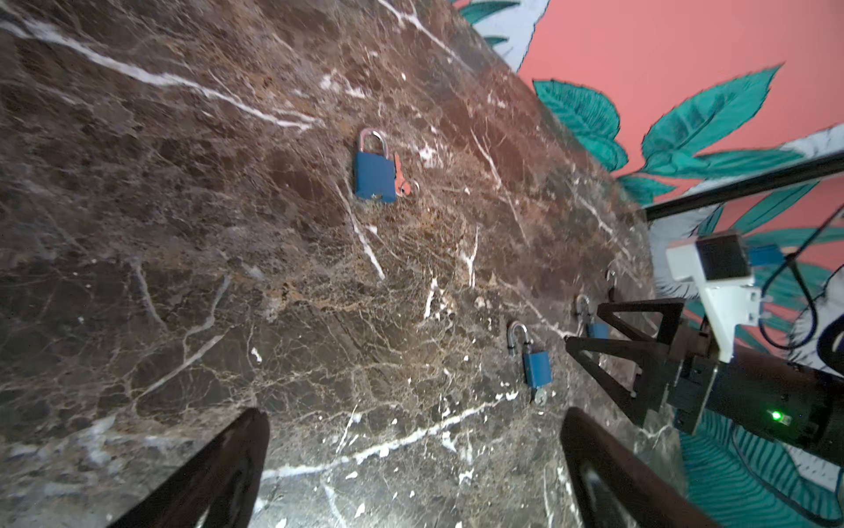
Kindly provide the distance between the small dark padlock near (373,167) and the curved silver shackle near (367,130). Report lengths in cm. Approx. 3.4 cm.
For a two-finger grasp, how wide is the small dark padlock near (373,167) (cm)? Approx. 3.8 cm.
